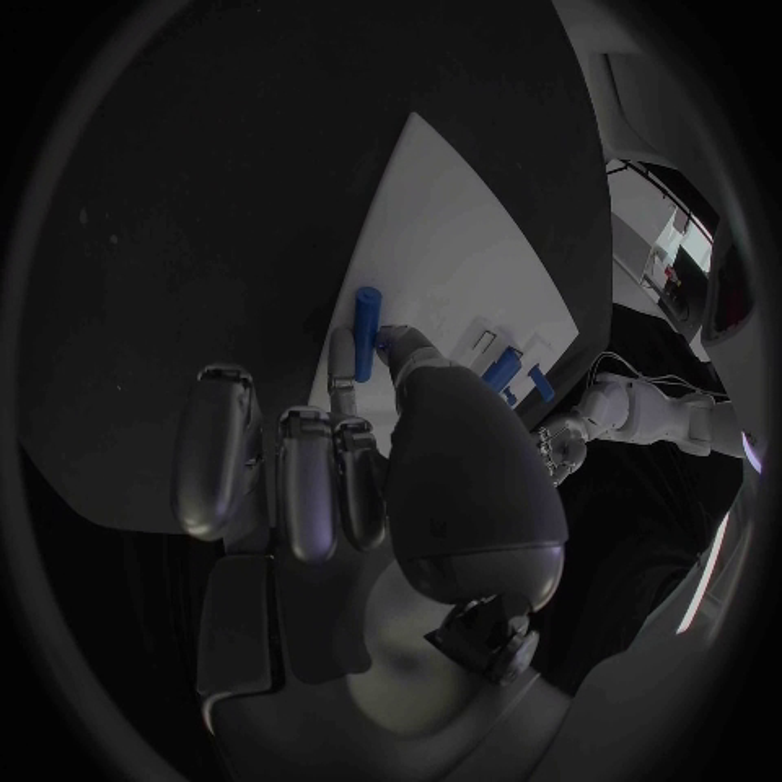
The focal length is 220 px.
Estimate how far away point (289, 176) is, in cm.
7.3
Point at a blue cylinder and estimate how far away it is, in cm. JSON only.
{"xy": [367, 300], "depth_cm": 11.6}
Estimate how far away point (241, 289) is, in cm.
9.8
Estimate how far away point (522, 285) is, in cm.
16.9
